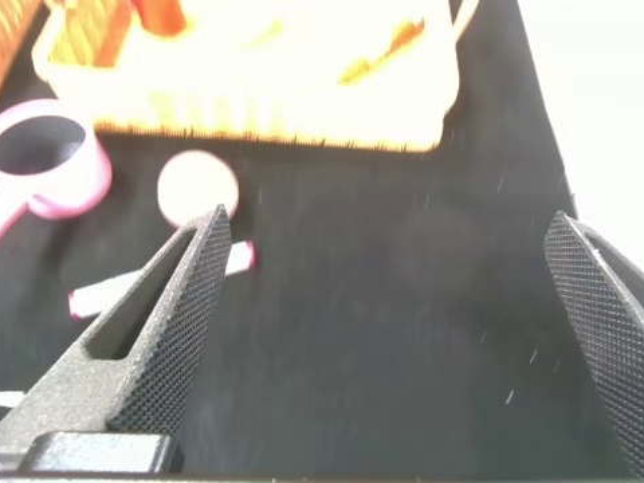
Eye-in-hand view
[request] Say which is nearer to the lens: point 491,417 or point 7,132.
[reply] point 491,417
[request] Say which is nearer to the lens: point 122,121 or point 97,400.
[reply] point 97,400
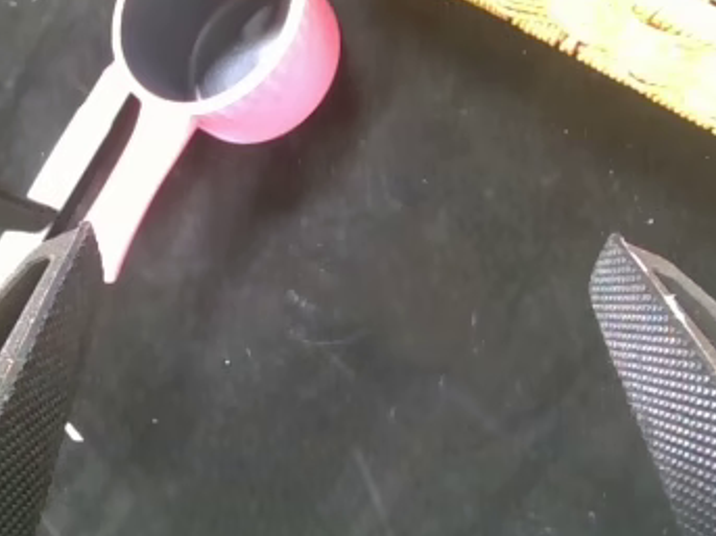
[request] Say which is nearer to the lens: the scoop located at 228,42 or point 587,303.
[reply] point 587,303
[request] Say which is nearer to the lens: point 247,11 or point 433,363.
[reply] point 433,363
